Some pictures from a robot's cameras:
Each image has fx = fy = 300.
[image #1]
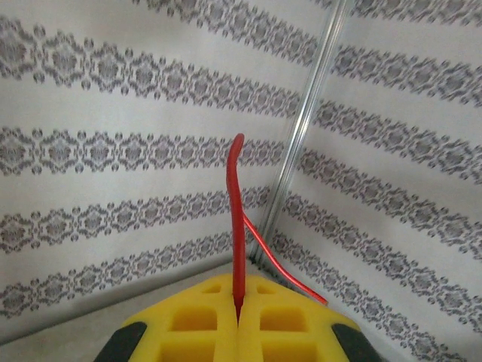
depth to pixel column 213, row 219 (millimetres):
767
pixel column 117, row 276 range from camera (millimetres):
629
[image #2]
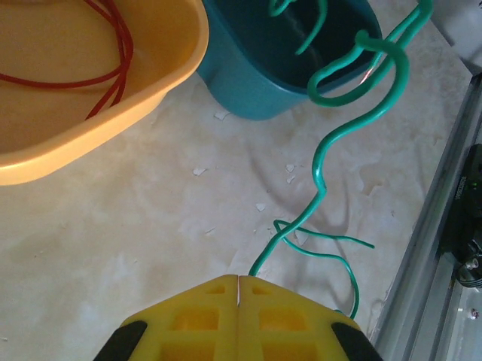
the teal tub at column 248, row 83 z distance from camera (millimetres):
187
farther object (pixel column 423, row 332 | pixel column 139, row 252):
pixel column 423, row 332
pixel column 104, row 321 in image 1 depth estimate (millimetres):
585
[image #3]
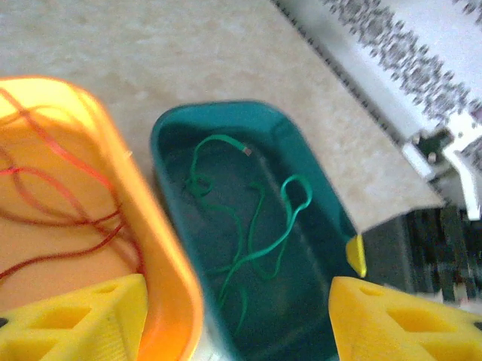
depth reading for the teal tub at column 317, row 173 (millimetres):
307
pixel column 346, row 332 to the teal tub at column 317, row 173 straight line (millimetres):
238
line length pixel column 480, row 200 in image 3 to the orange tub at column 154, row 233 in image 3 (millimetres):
231
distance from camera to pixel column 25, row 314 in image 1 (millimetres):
519
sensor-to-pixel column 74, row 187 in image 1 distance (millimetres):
491
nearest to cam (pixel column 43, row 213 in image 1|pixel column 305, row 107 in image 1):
pixel column 43, row 213 in image 1
